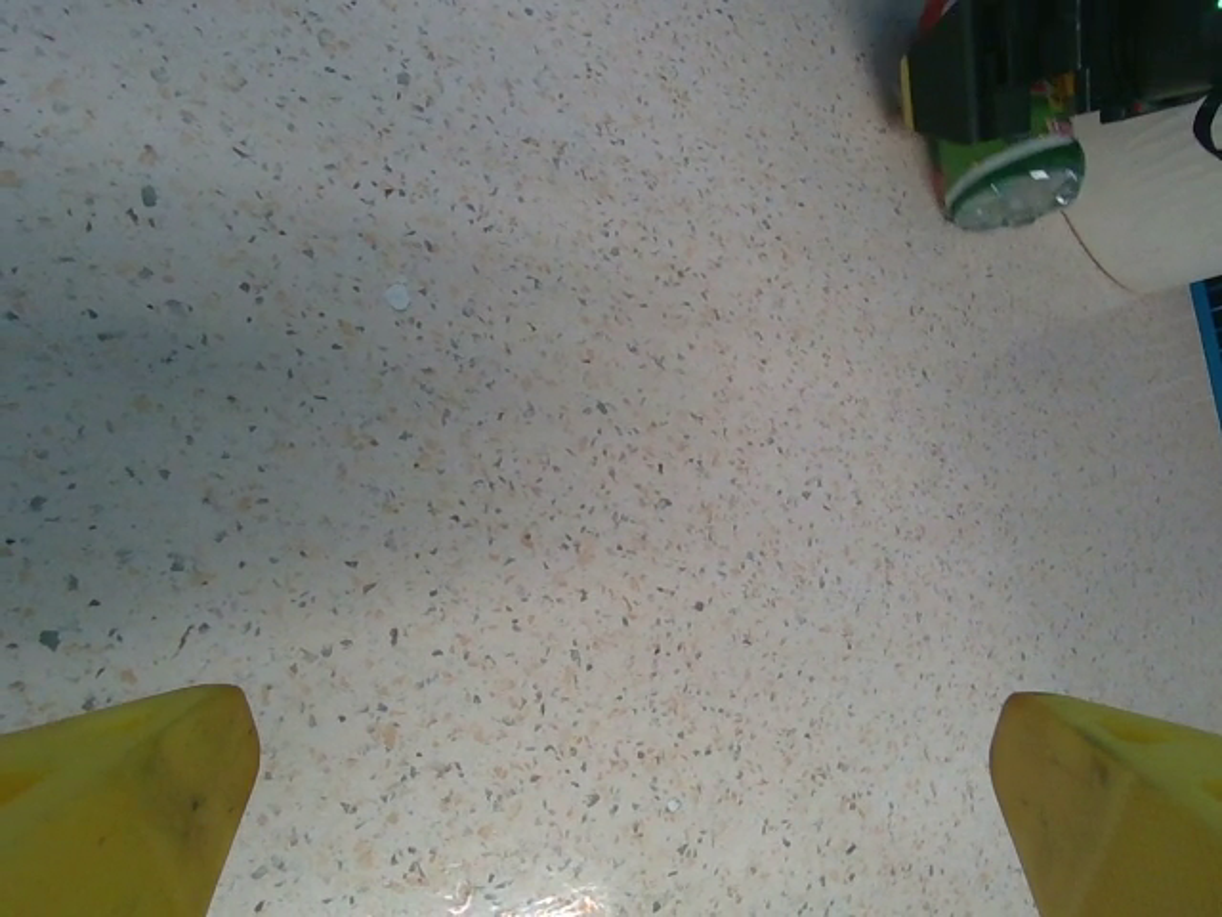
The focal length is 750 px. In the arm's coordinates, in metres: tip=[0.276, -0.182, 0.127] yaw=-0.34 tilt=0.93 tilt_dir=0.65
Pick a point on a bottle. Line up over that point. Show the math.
Bottle: pixel (1012, 170)
Spot straight below the gripper: (352, 692)
Offset right in the image ≈ 0.277 m
Offset up in the image ≈ 0.235 m
Image right, in the arm's axes = (cos(yaw), sin(yaw)) = (cos(-0.34), sin(-0.34)) = (0.943, -0.333)
Image up, in the arm's axes = (-sin(yaw), cos(yaw)) = (0.333, 0.943)
Move = offset right × image right + offset up × image up = 0.277 × (0.943, -0.333) + 0.235 × (0.333, 0.943) = (0.339, 0.129) m
Goal = tip + move = (0.276, -0.182) + (0.339, 0.129) = (0.615, -0.053) m
Length of the move = √(0.339² + 0.129²) = 0.363 m
Lined up before moving (within 0.02 m)? 0.363 ≥ 0.02, so no
